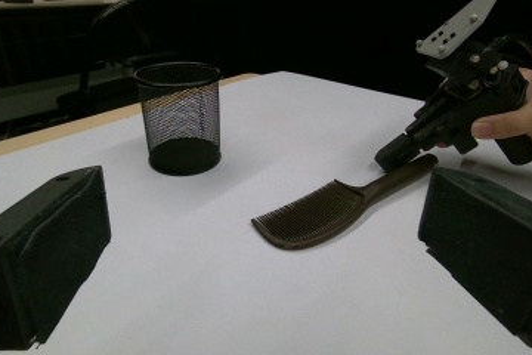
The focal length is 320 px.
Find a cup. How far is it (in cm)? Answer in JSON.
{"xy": [179, 114], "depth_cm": 30.7}
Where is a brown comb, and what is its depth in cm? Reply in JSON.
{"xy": [299, 225], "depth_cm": 27.3}
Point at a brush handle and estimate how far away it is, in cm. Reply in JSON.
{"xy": [408, 173], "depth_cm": 33.0}
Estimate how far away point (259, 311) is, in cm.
20.6
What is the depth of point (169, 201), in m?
0.30
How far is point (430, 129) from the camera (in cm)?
31.8
